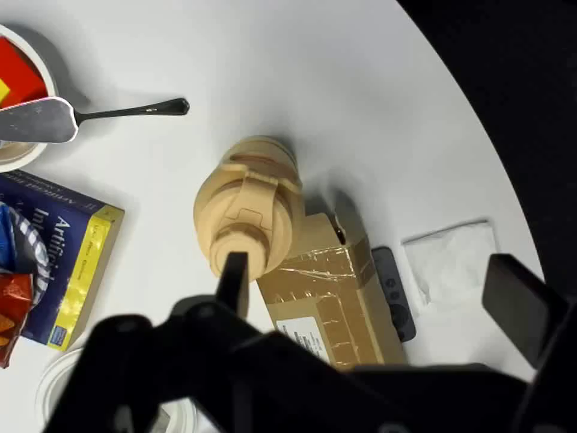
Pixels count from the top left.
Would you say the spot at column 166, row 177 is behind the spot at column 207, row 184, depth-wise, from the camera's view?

yep

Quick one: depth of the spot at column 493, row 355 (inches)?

24.2 inches

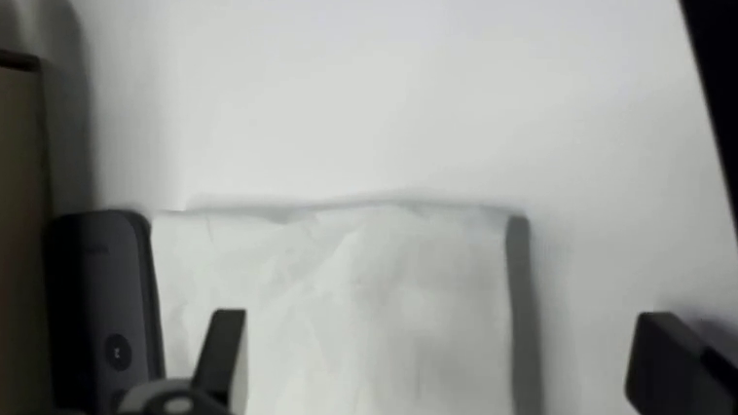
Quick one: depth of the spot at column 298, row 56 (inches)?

8.5 inches

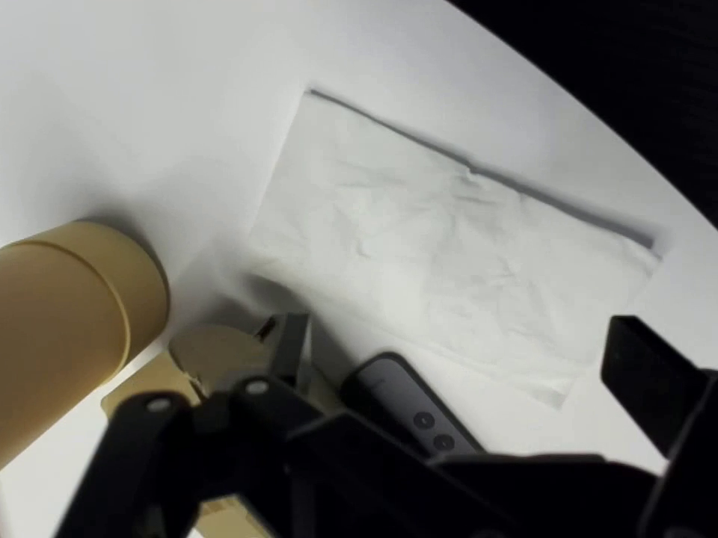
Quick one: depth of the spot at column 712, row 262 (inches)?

11.1 inches

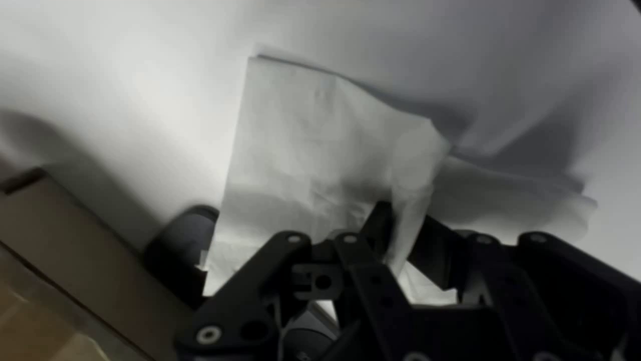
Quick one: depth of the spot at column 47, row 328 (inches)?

4.8 inches

